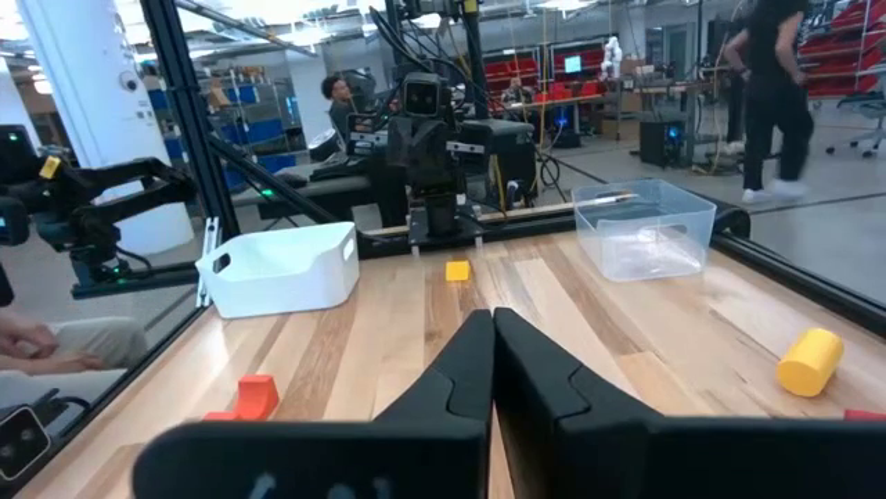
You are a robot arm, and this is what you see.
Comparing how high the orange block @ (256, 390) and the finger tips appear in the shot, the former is lower.
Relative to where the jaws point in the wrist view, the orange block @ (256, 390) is 0.20 meters down.
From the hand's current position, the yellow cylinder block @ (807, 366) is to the right.
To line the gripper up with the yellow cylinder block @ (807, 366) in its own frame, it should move 0.25 meters right and 0.14 meters down.
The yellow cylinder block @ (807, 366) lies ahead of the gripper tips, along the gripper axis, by 0.18 meters.
